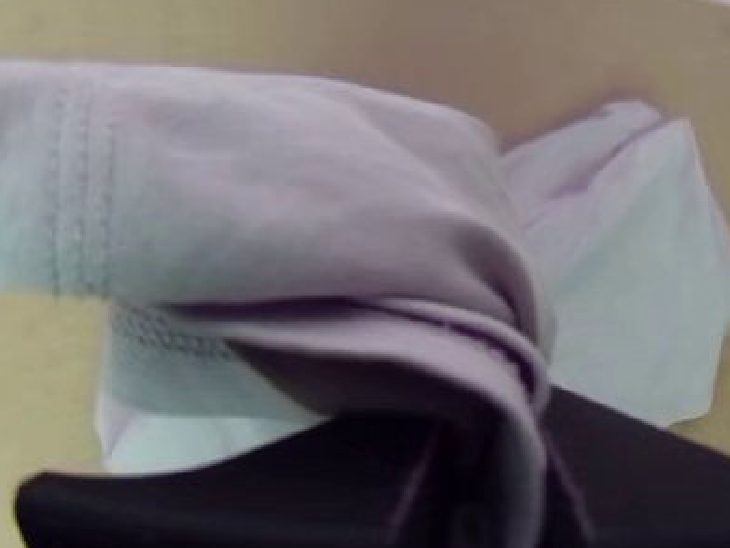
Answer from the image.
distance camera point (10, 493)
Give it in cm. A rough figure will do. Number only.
26
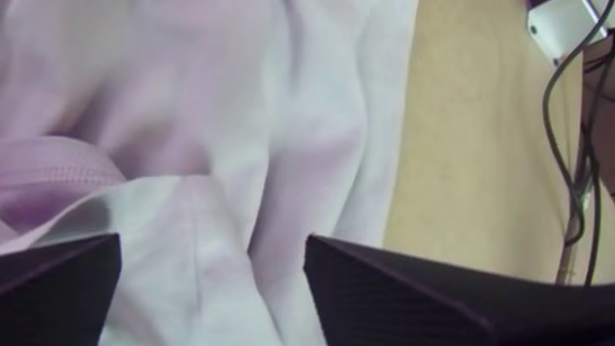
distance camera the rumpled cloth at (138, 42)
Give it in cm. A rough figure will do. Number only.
16
